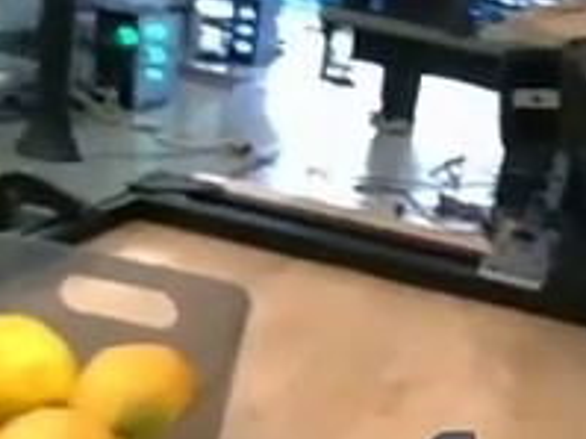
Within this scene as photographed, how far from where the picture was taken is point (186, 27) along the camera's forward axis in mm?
5089

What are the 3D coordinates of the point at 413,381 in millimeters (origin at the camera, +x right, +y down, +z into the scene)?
(73, 98, 573)

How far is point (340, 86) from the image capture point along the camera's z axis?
147.1 cm

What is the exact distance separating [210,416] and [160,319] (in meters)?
0.06

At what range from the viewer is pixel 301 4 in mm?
5048

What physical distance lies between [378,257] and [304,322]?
0.444 ft

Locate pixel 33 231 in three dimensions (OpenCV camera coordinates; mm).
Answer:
(-167, 11, 702)

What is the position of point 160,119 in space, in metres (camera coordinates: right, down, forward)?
(-0.584, -0.457, 4.848)

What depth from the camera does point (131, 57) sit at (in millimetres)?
4910

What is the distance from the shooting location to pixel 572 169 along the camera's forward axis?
2.316 feet

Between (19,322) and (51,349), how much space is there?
0.070 ft

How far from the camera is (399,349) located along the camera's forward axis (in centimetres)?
62.2

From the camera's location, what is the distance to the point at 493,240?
32.05 inches

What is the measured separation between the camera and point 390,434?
0.51 m

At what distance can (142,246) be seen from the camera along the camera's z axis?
75.0cm
